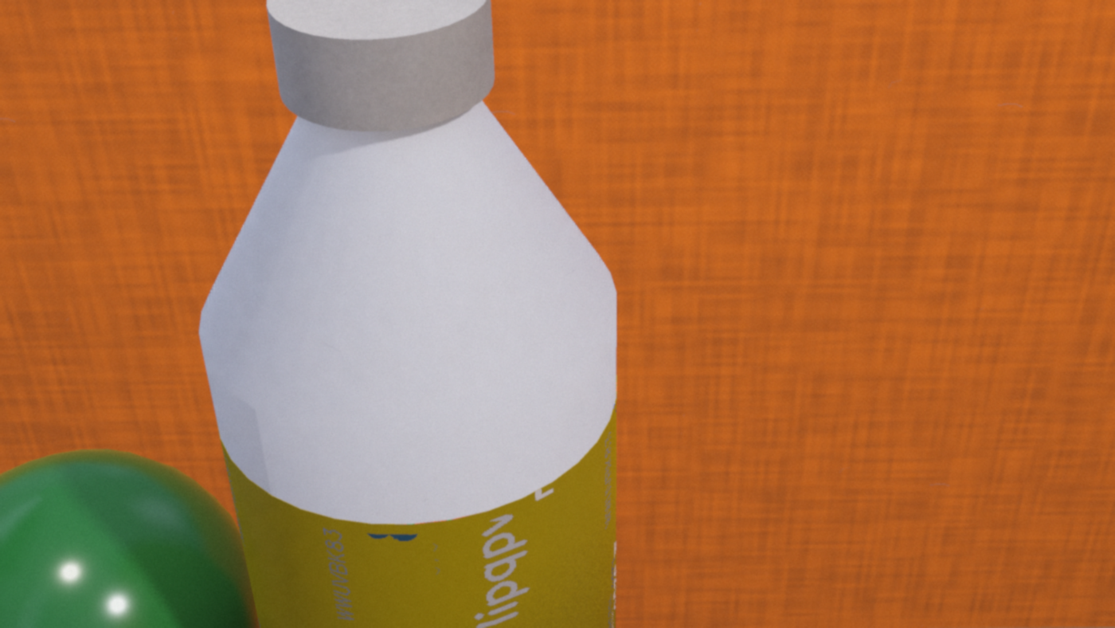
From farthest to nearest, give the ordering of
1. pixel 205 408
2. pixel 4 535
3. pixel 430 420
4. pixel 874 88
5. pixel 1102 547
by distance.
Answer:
pixel 1102 547 → pixel 205 408 → pixel 874 88 → pixel 4 535 → pixel 430 420

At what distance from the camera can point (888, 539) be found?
679 mm

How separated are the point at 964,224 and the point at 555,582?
1.324 feet

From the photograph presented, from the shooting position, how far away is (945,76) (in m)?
0.537

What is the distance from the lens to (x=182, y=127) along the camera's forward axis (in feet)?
1.814

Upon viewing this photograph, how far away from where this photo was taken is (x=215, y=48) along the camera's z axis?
53.3cm

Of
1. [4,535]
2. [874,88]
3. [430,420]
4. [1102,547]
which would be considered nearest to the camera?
[430,420]

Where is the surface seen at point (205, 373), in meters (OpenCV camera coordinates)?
(-0.159, 0.027, 0.624)

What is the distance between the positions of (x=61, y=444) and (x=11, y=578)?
1.409 feet

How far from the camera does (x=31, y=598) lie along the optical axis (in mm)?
241

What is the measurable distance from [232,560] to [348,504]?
0.257 feet

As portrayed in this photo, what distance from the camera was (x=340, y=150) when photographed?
0.187 m

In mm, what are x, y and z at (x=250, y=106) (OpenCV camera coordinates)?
(-121, -82, 547)

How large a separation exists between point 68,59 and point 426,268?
39.9 centimetres

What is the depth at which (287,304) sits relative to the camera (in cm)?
19.2

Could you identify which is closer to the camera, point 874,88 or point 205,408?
point 874,88

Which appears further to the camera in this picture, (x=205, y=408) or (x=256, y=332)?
(x=205, y=408)

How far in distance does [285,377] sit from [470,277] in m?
0.029

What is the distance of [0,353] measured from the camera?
619 mm

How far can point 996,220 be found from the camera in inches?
22.60

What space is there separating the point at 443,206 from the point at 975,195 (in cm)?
42.4

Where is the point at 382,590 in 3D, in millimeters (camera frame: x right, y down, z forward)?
(-26, 41, 207)
